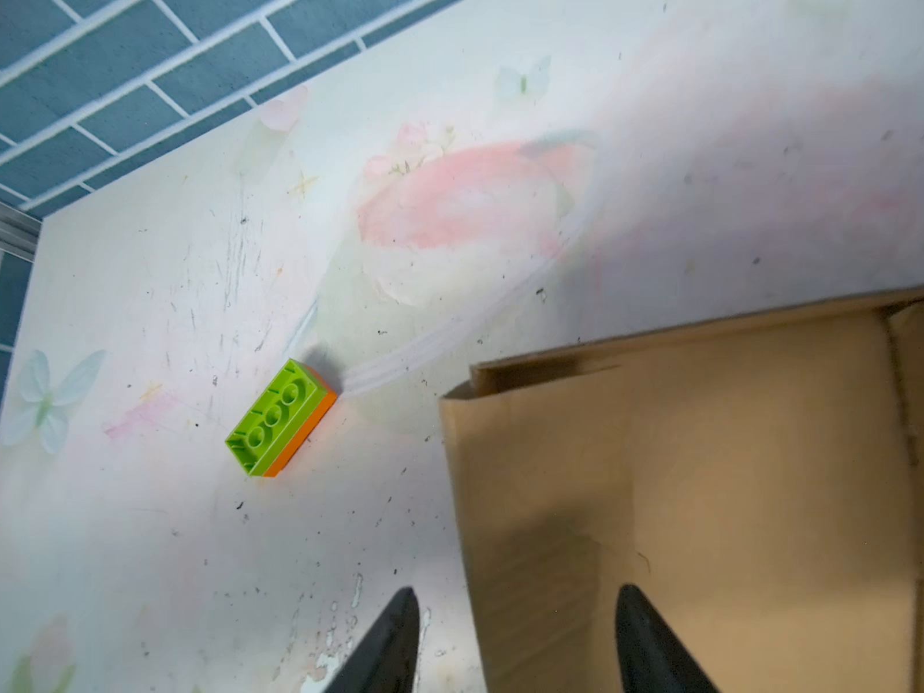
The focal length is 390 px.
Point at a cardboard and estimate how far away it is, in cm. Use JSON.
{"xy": [908, 547], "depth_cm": 14.8}
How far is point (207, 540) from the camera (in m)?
0.26
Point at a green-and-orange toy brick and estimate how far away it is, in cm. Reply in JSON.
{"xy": [295, 400], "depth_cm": 24.5}
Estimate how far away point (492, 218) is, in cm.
27.0
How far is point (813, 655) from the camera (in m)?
0.15
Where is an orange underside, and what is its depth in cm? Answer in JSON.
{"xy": [330, 398], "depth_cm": 25.6}
